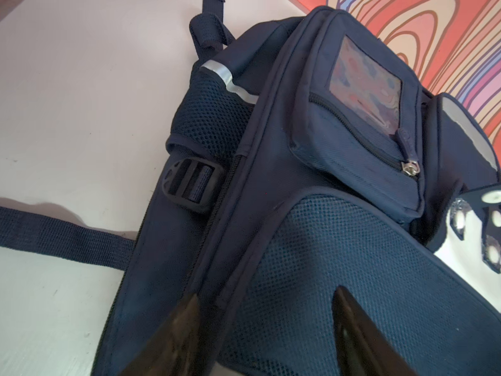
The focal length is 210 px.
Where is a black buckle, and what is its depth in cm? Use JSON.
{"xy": [193, 180], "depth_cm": 14.2}
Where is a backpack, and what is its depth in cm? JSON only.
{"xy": [330, 179], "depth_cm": 13.8}
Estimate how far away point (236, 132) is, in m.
0.162
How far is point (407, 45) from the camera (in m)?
0.346
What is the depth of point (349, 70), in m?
0.184
